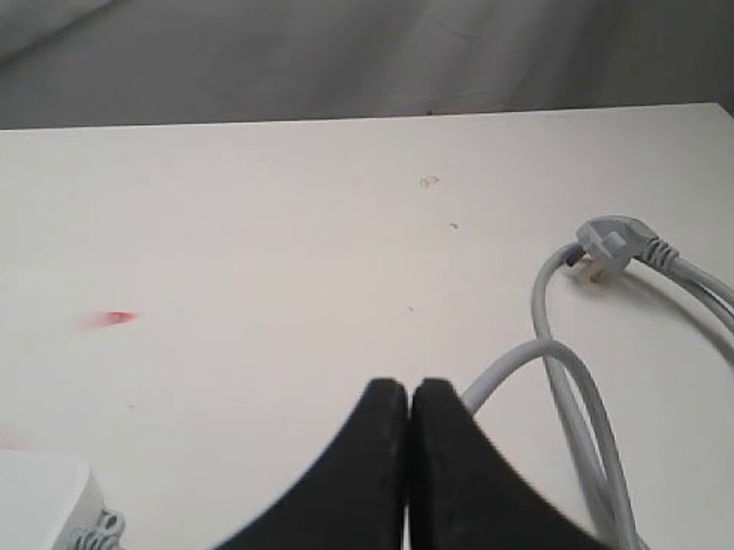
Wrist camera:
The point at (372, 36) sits 91.6 cm from the camera.
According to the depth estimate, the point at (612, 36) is 91.6 cm from the camera.
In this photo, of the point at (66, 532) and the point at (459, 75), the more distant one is the point at (459, 75).
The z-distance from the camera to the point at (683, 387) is 37.9 cm.
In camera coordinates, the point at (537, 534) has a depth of 7.1 cm.
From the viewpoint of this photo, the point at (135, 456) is 35.7 cm away.
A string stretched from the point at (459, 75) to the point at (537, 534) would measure 92.3 cm.
